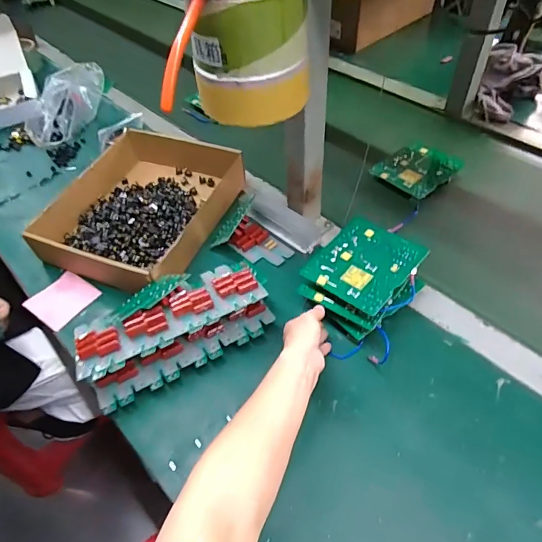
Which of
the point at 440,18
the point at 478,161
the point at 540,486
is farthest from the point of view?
the point at 440,18

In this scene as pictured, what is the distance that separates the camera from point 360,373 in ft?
1.770

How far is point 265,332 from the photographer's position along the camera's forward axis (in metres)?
0.571

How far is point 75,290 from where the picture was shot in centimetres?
64.5

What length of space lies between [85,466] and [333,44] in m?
1.333

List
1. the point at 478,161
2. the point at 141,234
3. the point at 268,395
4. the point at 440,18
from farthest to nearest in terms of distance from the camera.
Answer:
1. the point at 440,18
2. the point at 478,161
3. the point at 141,234
4. the point at 268,395

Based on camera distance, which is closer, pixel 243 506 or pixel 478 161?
pixel 243 506

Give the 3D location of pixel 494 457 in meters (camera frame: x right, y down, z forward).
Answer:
(0.246, 0.206, 0.472)

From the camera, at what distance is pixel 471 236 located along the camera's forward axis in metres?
0.715

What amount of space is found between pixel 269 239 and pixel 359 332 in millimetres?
223

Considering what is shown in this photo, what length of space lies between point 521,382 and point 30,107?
110.3 centimetres

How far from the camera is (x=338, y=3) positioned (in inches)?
41.87

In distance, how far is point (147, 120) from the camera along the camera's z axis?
930mm

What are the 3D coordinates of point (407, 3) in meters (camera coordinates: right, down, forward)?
(0.349, -0.684, 1.132)

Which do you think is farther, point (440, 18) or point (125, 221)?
point (440, 18)

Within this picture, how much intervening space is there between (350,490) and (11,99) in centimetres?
118.2

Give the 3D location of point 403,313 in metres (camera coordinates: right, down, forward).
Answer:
(0.180, 0.059, 0.587)

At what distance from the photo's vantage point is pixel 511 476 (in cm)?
45.8

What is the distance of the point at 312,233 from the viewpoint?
0.678 metres

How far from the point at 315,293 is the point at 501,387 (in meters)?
0.250

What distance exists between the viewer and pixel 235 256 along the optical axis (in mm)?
707

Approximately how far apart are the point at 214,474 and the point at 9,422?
0.864 m
